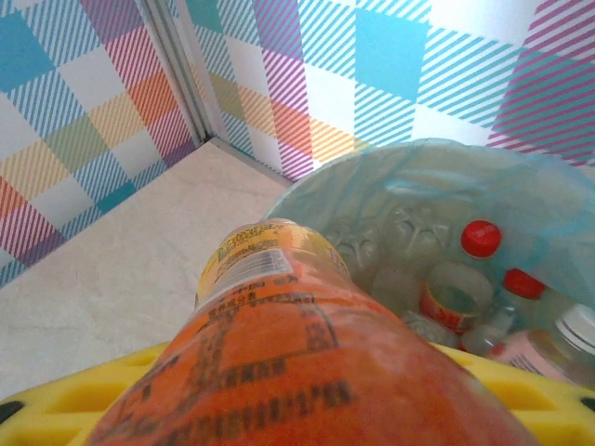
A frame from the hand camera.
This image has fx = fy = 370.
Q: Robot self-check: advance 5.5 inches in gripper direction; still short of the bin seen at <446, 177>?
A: yes
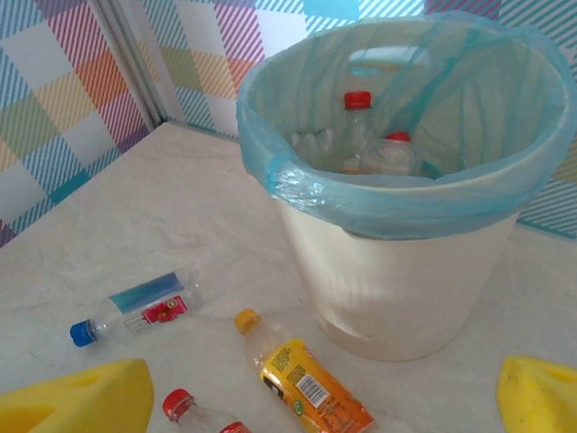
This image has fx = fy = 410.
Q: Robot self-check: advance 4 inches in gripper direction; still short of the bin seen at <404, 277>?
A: yes
